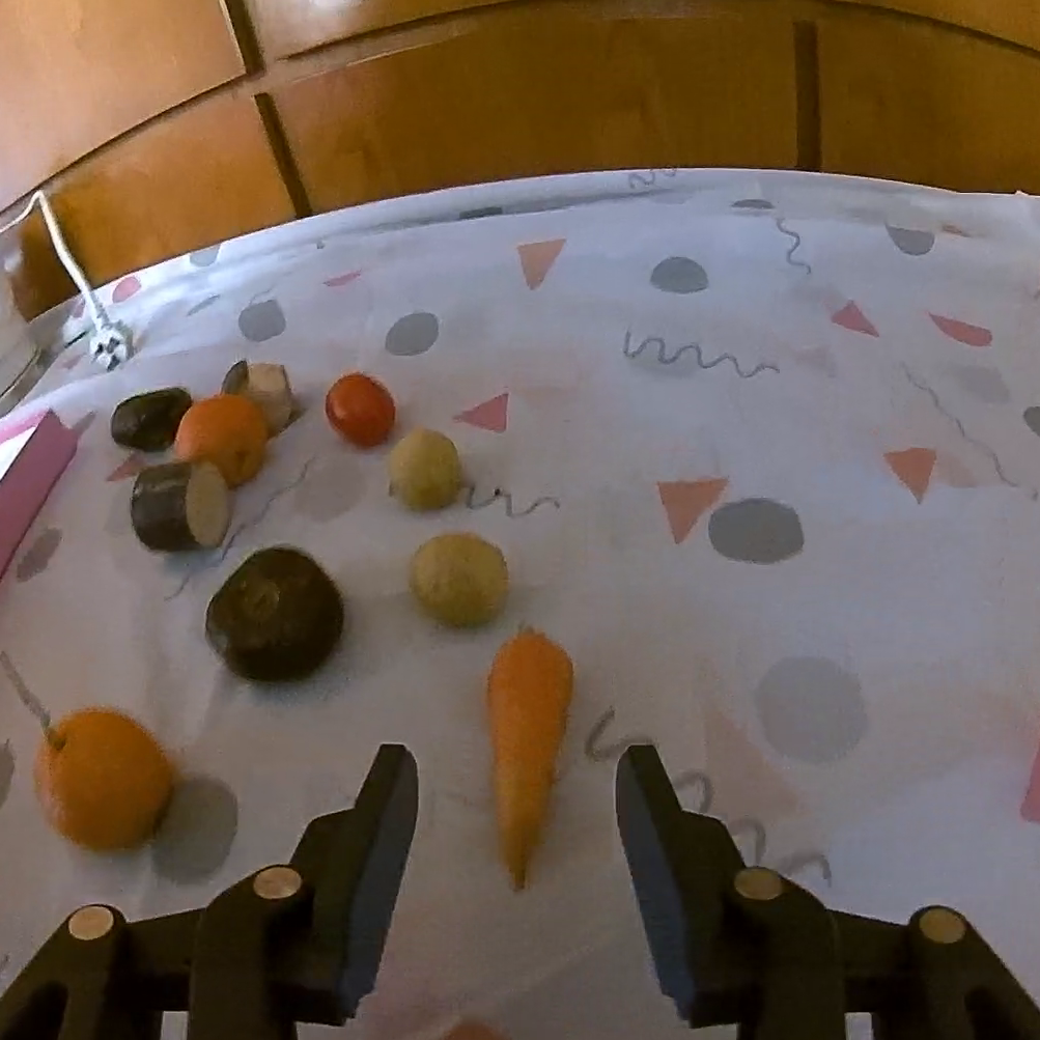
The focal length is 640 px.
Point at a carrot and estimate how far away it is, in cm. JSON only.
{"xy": [525, 732], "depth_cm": 14.3}
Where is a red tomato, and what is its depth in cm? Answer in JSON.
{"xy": [362, 409], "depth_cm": 23.8}
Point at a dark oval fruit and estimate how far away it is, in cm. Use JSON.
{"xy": [150, 416], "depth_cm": 26.4}
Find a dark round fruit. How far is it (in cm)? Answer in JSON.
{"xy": [276, 613], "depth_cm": 16.9}
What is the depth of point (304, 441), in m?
0.262
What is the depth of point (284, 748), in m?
0.163
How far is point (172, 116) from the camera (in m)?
0.349
